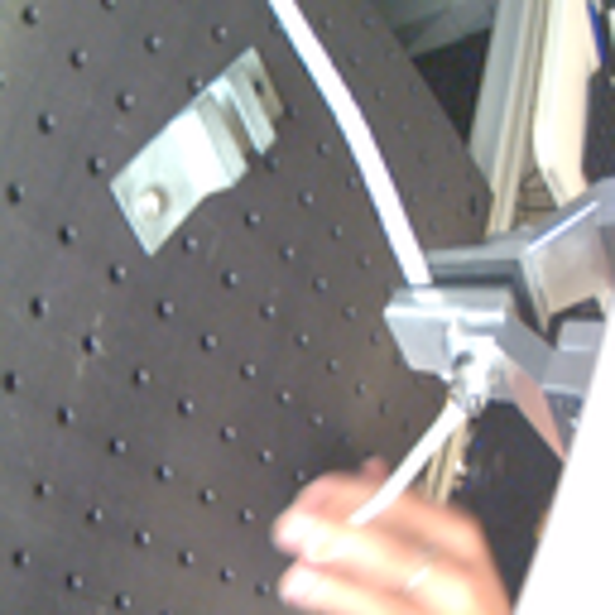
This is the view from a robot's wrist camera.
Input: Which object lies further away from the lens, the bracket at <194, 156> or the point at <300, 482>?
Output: point at <300, 482>
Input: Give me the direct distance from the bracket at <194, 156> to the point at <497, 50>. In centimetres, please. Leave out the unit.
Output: 38.1
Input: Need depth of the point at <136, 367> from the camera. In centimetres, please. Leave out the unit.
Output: 21.2
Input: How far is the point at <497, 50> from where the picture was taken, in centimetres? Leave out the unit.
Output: 46.7
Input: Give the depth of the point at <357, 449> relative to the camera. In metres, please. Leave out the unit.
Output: 0.297
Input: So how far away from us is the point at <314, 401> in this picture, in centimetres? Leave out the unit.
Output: 27.5
